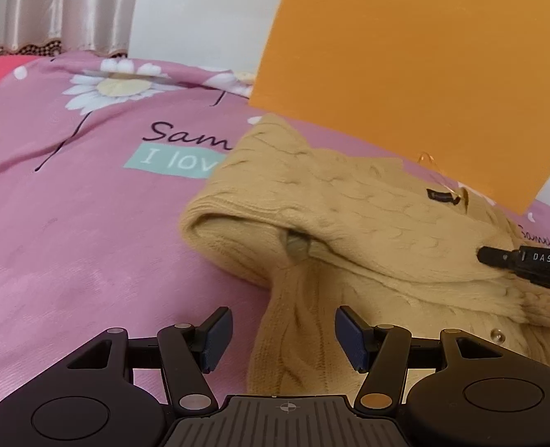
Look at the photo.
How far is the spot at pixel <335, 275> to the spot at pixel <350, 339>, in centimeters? Somewhere around 11.4 cm.
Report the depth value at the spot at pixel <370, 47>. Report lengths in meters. Around 0.355 m.
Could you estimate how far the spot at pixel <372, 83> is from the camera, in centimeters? Its depth is about 38.6 cm.
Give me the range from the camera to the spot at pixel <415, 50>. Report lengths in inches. It's roughly 13.6 in from the lens.
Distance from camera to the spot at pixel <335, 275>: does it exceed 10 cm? Yep.
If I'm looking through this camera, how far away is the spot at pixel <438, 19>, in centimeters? The spot at pixel <438, 19> sits about 31.0 cm away.
